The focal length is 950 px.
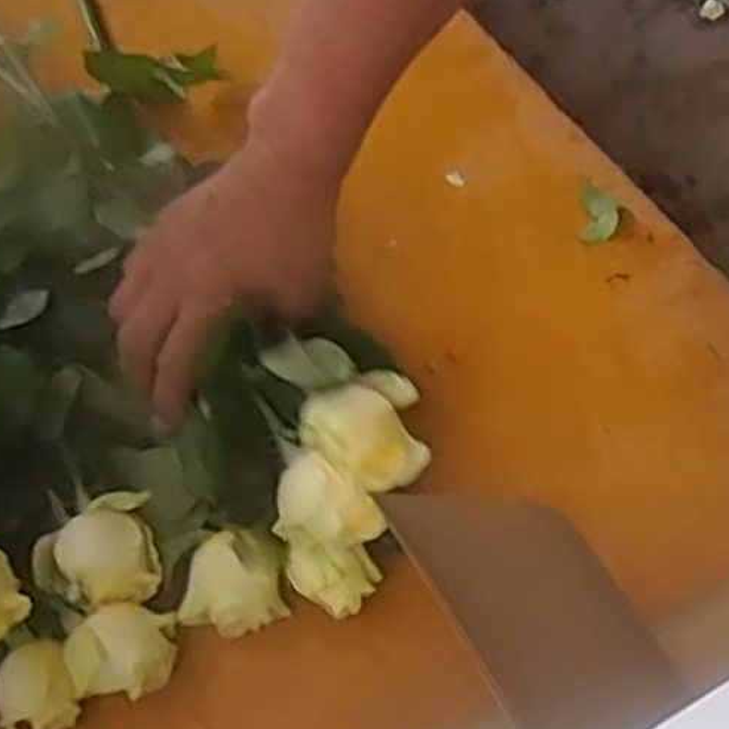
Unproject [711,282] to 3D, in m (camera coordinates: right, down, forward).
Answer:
(0.233, -0.056, 0.617)

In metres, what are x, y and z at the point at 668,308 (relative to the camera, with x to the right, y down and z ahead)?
(0.200, -0.038, 0.606)

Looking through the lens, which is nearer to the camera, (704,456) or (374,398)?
(374,398)

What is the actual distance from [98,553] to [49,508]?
1.78 inches

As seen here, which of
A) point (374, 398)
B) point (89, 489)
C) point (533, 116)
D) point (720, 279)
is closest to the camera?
point (374, 398)

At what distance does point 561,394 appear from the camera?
1.869 ft

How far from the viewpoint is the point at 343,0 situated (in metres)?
0.47

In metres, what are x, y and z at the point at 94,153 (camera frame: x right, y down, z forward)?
(-0.154, -0.121, 0.616)

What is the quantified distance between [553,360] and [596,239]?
4.31 inches

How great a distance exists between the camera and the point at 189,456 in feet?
1.66

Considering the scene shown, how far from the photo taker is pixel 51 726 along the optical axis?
457 millimetres

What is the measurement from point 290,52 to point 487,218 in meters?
0.23

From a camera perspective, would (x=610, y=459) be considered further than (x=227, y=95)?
No

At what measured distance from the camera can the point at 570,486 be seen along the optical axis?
51.8cm

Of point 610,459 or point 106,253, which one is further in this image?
point 106,253

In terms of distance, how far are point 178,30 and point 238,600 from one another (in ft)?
1.86

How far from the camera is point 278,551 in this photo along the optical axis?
47.8 centimetres

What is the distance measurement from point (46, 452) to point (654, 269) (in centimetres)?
38.6

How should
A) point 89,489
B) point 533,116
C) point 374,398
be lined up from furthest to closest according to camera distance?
1. point 533,116
2. point 89,489
3. point 374,398

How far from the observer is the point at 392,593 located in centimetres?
48.6

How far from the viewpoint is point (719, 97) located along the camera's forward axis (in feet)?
6.14

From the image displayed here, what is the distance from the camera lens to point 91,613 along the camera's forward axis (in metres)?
0.48

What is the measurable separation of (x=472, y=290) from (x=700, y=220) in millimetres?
1236
